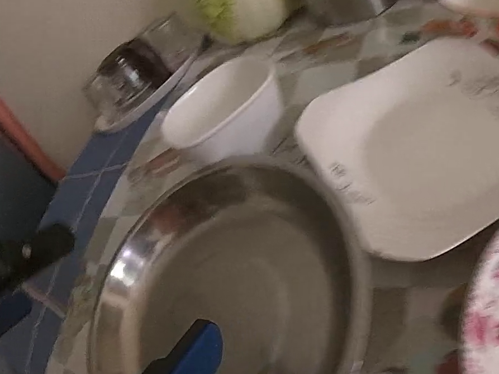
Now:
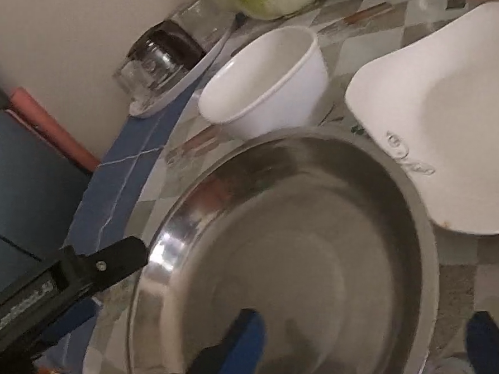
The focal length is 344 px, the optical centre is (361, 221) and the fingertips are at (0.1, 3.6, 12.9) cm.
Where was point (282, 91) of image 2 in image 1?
[239, 119]
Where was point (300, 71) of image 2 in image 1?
[257, 101]
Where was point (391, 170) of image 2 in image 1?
[330, 201]
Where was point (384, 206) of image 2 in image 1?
[326, 232]
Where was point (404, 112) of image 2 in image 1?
[350, 144]
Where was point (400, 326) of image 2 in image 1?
[337, 343]
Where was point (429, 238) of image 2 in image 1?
[363, 264]
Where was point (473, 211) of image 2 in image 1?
[406, 238]
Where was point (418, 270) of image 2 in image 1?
[351, 293]
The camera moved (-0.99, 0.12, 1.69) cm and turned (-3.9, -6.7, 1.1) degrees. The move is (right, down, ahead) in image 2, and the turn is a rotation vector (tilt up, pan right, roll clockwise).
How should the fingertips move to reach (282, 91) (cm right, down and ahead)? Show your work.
Match in image 1: (239, 119)
Lens distortion: too large to triangulate
Estimated depth ≈ 22.4 cm
Right of the camera ≈ -5.5 cm
Down from the camera ≈ -9.1 cm
From the fingertips = (right, down, depth) - fingertips = (-5.5, -9.1, 22.4) - (0.1, 3.6, 12.9) = (-5.6, -12.7, 9.5) cm
Between the fingers? no
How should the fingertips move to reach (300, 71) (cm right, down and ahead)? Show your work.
Match in image 1: (257, 101)
Lens distortion: too large to triangulate
Estimated depth ≈ 22.5 cm
Right of the camera ≈ -4.3 cm
Down from the camera ≈ -10.6 cm
From the fingertips = (right, down, depth) - fingertips = (-4.3, -10.6, 22.5) - (0.1, 3.6, 12.9) = (-4.4, -14.2, 9.6) cm
Between the fingers? no
